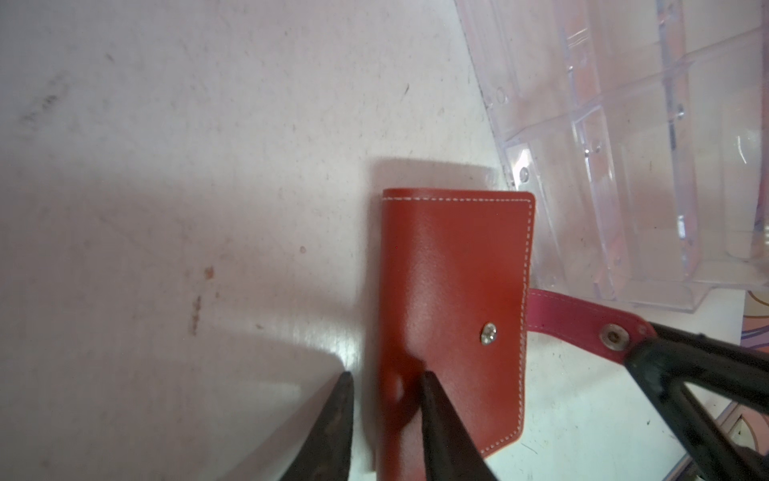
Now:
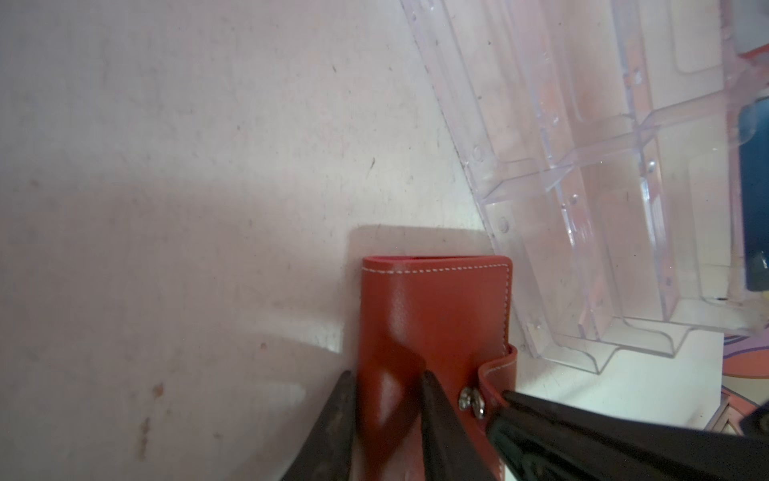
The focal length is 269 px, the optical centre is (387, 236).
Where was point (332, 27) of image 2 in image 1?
out of view
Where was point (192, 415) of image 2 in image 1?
[238, 302]
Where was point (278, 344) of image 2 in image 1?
[315, 250]
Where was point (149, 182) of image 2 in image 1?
[206, 73]
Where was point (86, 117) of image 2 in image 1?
[153, 0]
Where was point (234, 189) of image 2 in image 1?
[280, 92]
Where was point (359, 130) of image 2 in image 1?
[395, 54]
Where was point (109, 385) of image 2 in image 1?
[167, 258]
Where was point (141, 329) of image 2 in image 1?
[195, 211]
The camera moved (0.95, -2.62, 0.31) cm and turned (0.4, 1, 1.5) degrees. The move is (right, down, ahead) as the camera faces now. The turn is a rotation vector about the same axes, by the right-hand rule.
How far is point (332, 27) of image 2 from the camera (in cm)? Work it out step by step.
Match in image 1: out of view, so can't triangulate
Depth by eye: about 8.9 cm
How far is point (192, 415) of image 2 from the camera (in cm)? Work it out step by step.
Match in image 1: (238, 302)
Lens distortion: small, but non-square pixels can throw off triangulation
Depth by eye: about 7.3 cm
